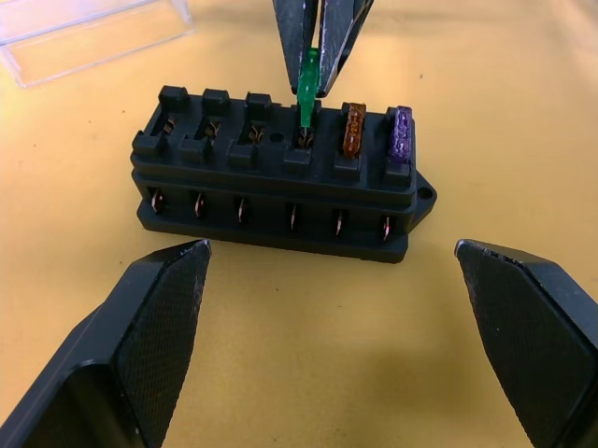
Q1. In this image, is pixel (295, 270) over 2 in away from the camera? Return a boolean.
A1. true

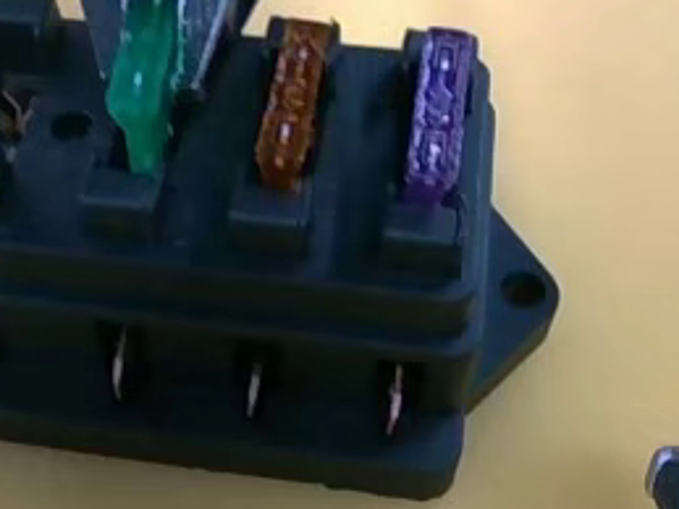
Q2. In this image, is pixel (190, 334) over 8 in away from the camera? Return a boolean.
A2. false

